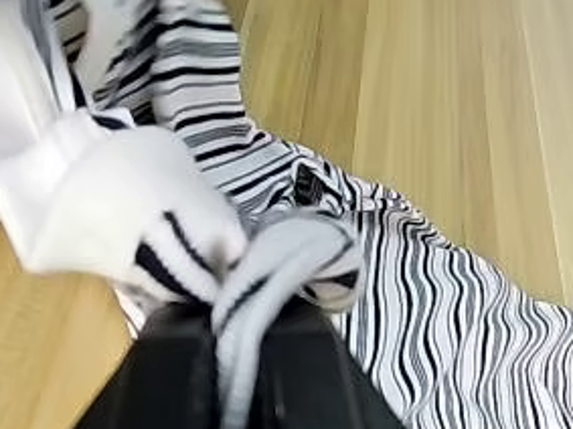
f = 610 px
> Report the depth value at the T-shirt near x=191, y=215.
Around 9.2 centimeters.
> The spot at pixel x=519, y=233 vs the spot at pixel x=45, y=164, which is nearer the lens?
The spot at pixel x=45, y=164.
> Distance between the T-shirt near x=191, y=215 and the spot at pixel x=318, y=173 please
Around 23.5 centimeters.
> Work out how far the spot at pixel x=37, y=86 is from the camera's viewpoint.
Around 14.9 centimeters.
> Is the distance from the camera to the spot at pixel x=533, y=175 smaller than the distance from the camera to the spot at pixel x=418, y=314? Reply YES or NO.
NO.
